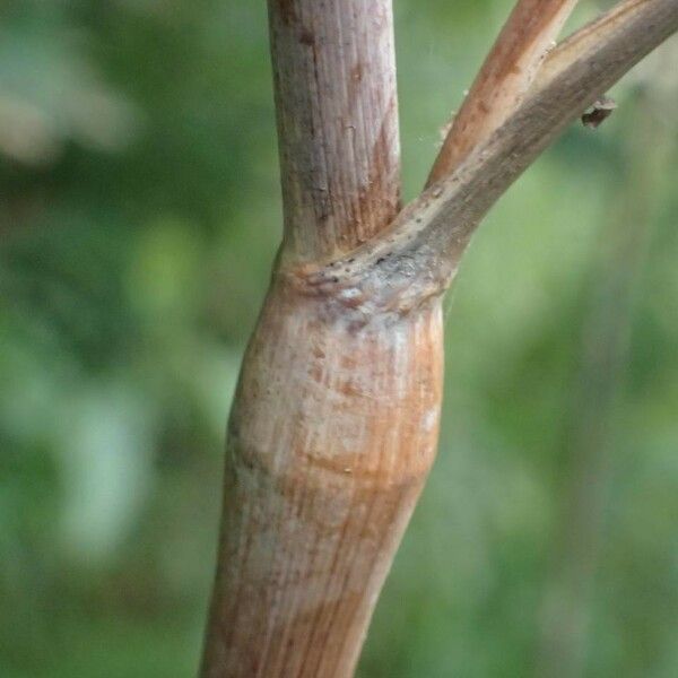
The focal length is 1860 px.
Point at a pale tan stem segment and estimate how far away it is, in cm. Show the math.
Location: (320, 481)
Endpoints: (269, 675), (374, 319)
Size in the image = sqrt((374 - 269)**2 + (675 - 319)**2) = 371 px
Real size ~ 1.8 cm
Distance = focal length * real size / size in the image = 1860 * 1.8 / 371 = 9.0 cm
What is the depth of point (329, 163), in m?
0.086
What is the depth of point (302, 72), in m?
0.084
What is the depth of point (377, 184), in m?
0.087
